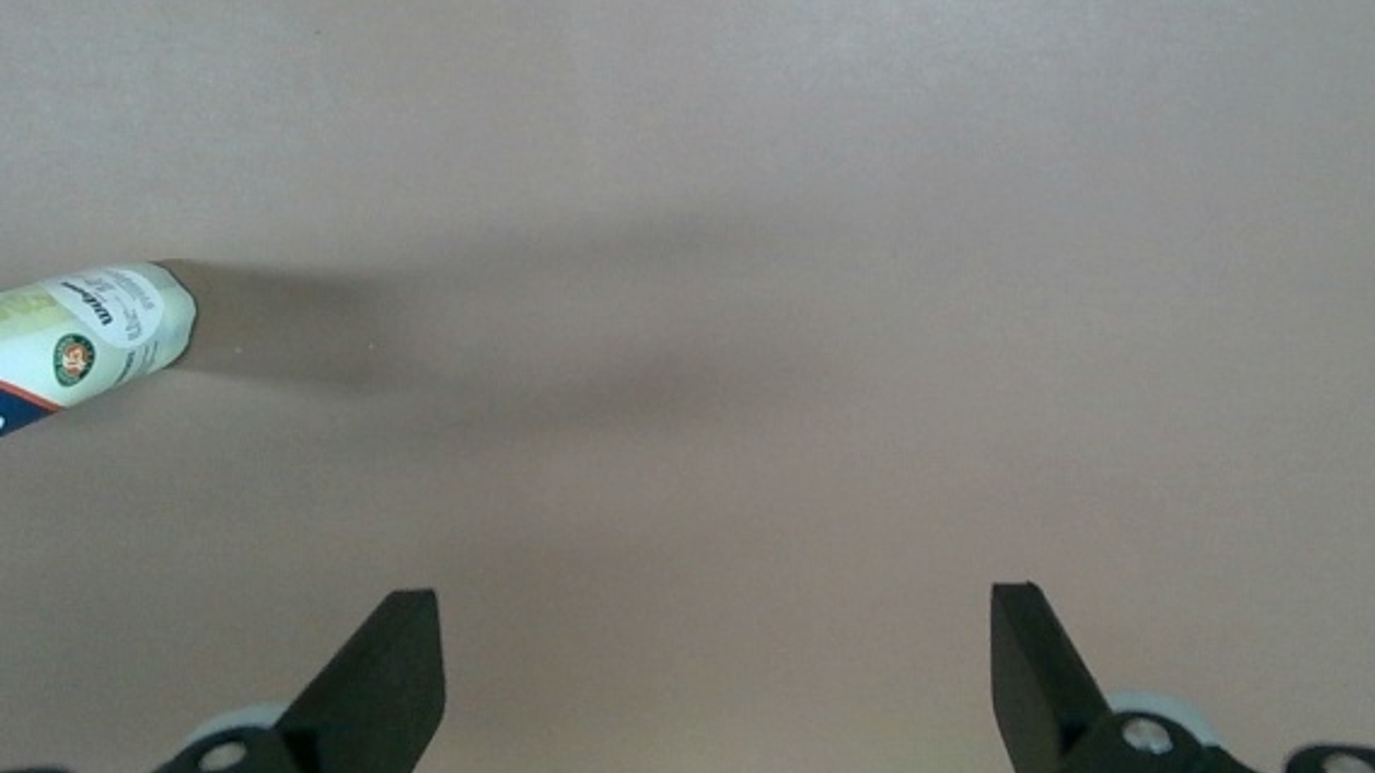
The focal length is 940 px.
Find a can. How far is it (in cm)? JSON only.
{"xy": [83, 332], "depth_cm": 50.9}
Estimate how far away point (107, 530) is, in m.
0.639
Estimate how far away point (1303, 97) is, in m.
0.590
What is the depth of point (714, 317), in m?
0.614
